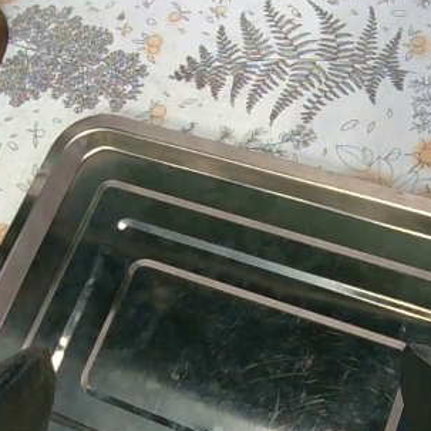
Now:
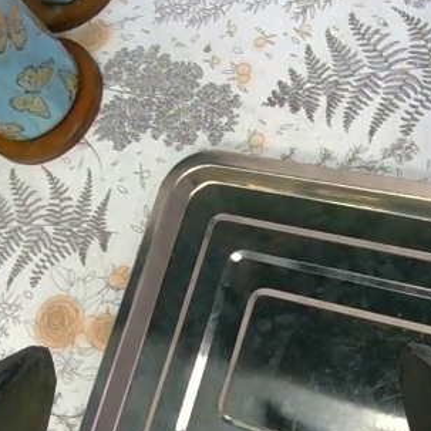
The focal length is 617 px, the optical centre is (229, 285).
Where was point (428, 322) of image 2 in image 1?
[307, 306]
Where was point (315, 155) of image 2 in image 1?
[214, 132]
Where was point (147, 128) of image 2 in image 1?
[47, 87]
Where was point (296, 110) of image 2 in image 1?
[202, 86]
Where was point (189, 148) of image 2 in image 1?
[88, 112]
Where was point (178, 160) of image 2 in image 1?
[74, 121]
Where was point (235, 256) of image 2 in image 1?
[120, 224]
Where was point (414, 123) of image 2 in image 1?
[315, 111]
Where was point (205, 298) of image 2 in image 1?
[84, 263]
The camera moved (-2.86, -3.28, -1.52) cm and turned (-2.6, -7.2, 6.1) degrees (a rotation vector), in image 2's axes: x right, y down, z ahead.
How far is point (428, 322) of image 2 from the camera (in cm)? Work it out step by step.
In image 1: (307, 306)
Lens distortion: small
Without the rotation = (307, 306) rotated by (2.6, 7.2, -6.1) degrees = (388, 265)
Parallax in y = 265 − 322 = -57 px
Pixels from centre = 265 − 285 = -20 px
Depth = (focal length × move down − pixels from centre × move ahead) / parallax = (617 × (-3.28) − (-20) × (-1.52)) / (-57) = (-2023.76 − 30.4) / (-57) = -2054.16 / (-57) = 36.0 cm
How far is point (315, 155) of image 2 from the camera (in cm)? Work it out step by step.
In image 1: (214, 132)
Lens distortion: small
Without the rotation = (214, 132) rotated by (2.6, 7.2, -6.1) degrees = (274, 100)
Parallax in y = 100 − 155 = -55 px
Pixels from centre = 100 − 285 = -185 px
Depth = (focal length × move down − pixels from centre × move ahead) / parallax = (617 × (-3.28) − (-185) × (-1.52)) / (-55) = (-2023.76 − 281.2) / (-55) = -2304.96 / (-55) = 41.9 cm
